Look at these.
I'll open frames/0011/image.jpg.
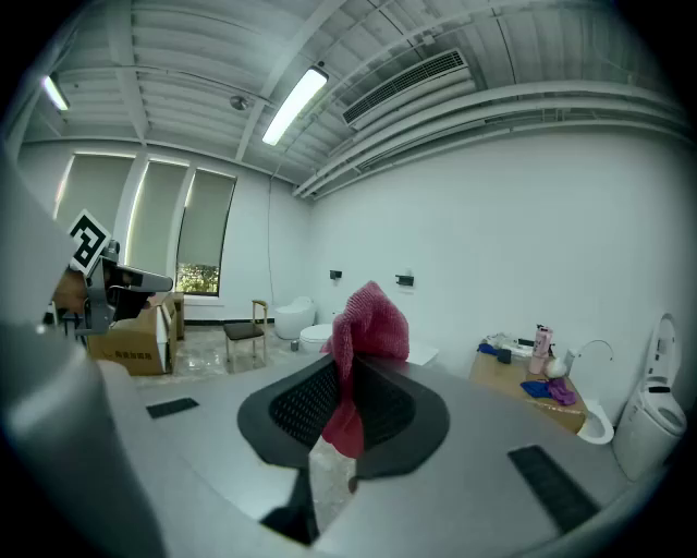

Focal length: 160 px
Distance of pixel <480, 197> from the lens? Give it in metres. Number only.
1.13
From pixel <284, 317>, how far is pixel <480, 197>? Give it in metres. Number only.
2.66
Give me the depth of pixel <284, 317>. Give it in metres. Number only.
2.23
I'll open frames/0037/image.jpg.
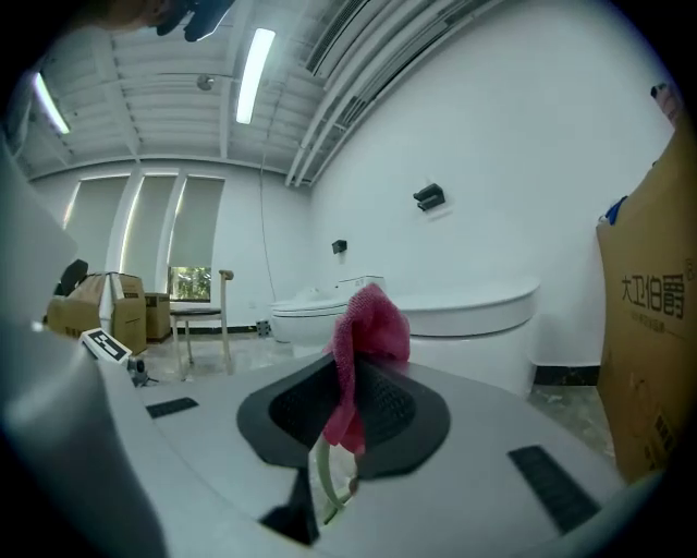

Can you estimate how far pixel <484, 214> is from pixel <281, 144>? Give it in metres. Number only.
2.87
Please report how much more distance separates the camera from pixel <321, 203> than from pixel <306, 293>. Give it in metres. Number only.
0.43
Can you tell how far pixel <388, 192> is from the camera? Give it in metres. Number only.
1.26
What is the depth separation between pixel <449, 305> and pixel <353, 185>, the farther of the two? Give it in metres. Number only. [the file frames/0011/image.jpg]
1.01
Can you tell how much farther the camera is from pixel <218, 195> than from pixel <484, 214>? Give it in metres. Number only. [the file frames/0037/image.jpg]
1.43
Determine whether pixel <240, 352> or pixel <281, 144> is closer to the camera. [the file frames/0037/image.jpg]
pixel <240, 352>
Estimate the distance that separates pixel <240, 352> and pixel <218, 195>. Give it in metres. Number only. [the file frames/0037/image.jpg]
2.48
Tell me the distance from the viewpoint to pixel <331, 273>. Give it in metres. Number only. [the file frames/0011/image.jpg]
2.43
